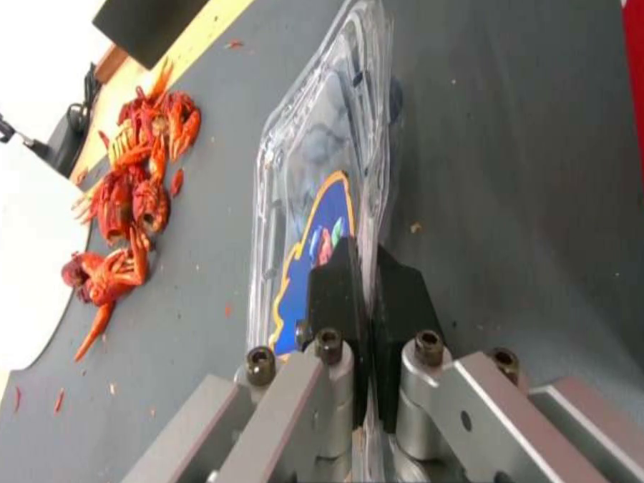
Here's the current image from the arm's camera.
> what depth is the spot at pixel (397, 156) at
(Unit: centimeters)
18.7 centimeters
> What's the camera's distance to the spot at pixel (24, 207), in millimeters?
387 millimeters
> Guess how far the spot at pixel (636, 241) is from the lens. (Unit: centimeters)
11.7 centimeters
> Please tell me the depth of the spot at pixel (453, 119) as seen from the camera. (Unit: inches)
6.9 inches
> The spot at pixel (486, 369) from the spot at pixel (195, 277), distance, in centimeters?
24.1 centimeters
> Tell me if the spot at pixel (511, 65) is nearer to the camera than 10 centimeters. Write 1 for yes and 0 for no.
0
